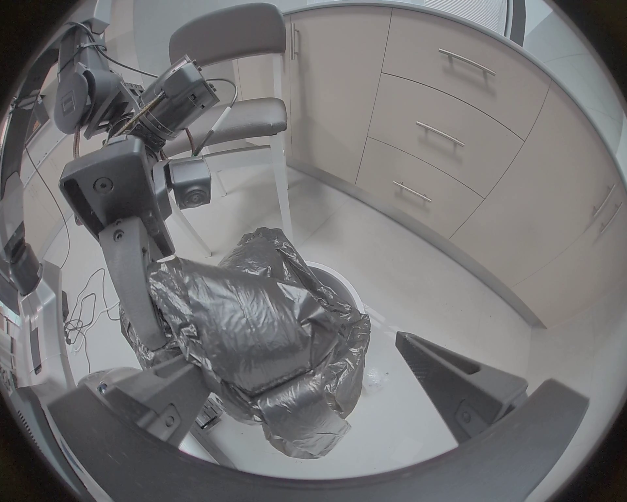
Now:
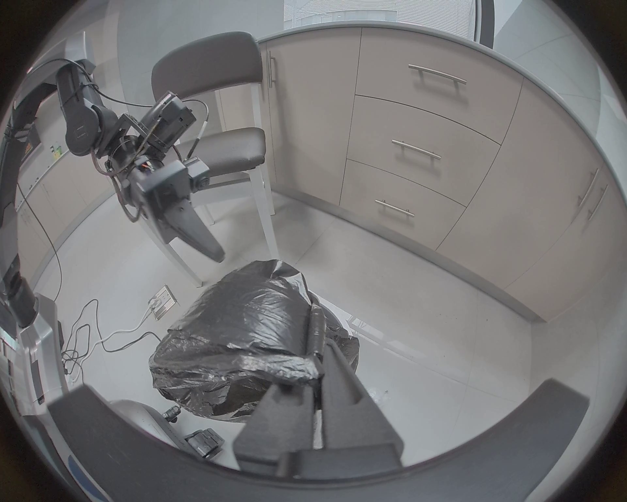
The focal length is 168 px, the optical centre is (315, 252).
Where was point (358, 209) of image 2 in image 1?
[374, 190]
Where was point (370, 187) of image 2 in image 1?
[389, 167]
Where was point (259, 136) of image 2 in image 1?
[279, 105]
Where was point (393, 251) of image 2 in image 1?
[405, 236]
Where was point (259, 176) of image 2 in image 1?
[279, 144]
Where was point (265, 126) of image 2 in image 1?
[284, 98]
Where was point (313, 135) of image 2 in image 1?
[335, 110]
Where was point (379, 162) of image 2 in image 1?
[401, 143]
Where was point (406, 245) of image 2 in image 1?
[418, 232]
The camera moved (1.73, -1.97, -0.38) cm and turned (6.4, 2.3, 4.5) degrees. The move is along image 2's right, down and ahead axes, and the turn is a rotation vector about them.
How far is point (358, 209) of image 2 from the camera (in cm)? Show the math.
Match in image 1: (374, 190)
Lens distortion: small
Without the rotation = (374, 190) rotated by (-6.4, -2.3, -4.5) degrees = (361, 207)
Disparity in x = 361 - 358 = 3 px, too small to triangulate
Estimated depth: about 68.7 cm
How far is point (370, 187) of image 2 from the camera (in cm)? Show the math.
Match in image 1: (389, 167)
Lens distortion: too large to triangulate
Estimated depth: about 58.2 cm
